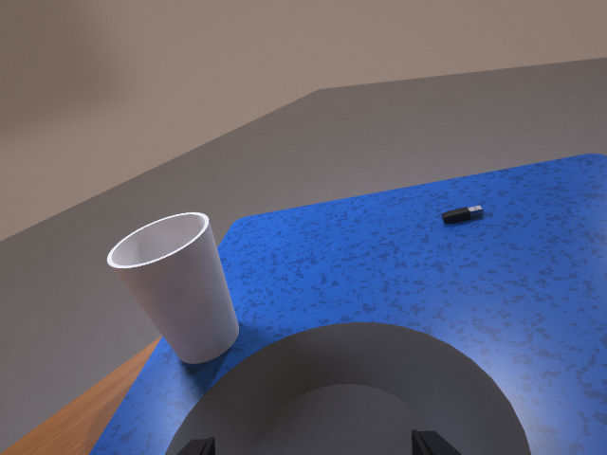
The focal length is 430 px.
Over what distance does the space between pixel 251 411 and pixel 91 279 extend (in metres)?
2.688

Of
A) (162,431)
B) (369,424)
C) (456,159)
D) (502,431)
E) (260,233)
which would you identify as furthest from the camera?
(456,159)

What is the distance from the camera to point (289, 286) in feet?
1.304

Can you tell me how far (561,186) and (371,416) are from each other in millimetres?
312

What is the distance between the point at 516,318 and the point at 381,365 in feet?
0.323

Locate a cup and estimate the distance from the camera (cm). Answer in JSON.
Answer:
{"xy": [179, 284], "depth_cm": 29.8}

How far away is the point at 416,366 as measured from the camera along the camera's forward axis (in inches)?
10.29

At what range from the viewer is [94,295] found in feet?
7.987

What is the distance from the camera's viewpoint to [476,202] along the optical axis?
439mm

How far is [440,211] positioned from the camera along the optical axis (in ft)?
1.451

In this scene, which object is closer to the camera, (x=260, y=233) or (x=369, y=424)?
(x=369, y=424)

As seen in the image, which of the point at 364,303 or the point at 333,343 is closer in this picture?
the point at 333,343

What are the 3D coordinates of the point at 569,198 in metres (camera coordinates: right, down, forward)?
(0.245, -0.027, 0.399)

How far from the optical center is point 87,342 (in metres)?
2.022

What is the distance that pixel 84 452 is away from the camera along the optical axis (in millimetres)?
290

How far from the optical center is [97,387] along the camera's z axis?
1.138 ft

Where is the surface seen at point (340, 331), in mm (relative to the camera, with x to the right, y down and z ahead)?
(25, 72, 300)

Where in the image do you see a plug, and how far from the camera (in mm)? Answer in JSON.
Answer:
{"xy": [461, 214], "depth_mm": 410}
